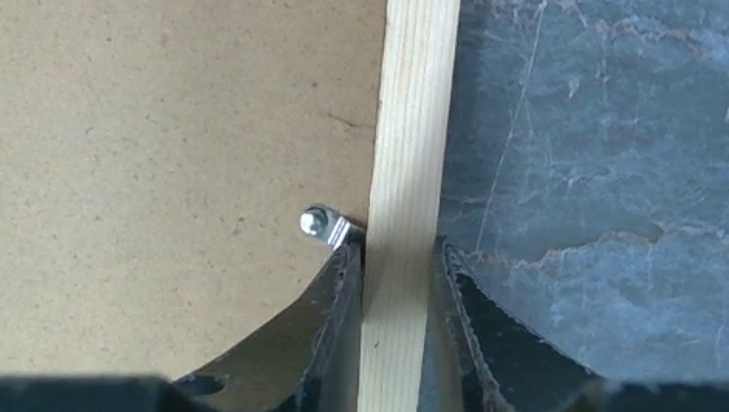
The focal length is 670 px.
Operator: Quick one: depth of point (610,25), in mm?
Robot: roughly 152 mm
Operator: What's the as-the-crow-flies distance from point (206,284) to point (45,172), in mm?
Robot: roughly 44 mm
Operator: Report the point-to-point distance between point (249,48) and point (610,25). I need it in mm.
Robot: roughly 83 mm
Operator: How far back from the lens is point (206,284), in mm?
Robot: roughly 163 mm
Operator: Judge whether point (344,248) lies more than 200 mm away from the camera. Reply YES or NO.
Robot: NO
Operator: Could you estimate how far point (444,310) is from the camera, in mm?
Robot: roughly 105 mm
